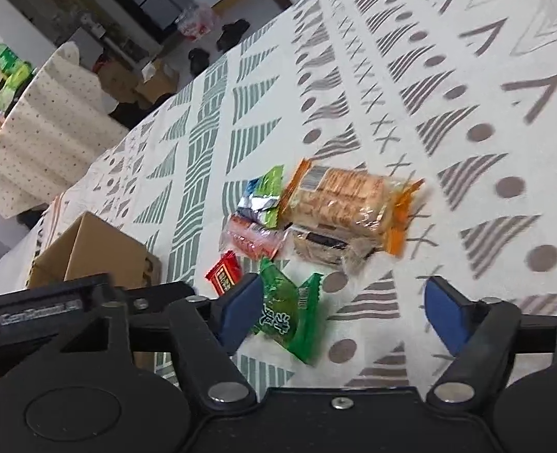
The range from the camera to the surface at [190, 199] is 43.0 centimetres.
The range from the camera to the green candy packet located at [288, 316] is 21.8 centimetres.
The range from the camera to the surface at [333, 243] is 23.4 centimetres.
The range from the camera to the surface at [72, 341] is 7.7 centimetres.
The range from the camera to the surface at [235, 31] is 190.6 centimetres.
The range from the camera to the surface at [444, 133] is 23.4 centimetres.
